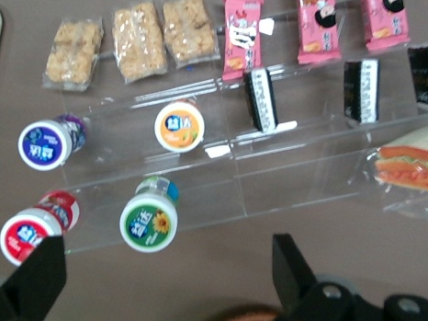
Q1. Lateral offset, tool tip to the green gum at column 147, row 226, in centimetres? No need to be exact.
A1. It comes to 4 cm left.

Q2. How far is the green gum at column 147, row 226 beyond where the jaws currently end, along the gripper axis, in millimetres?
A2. About 173 mm, forward only.

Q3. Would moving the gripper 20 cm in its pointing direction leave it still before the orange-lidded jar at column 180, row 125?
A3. yes

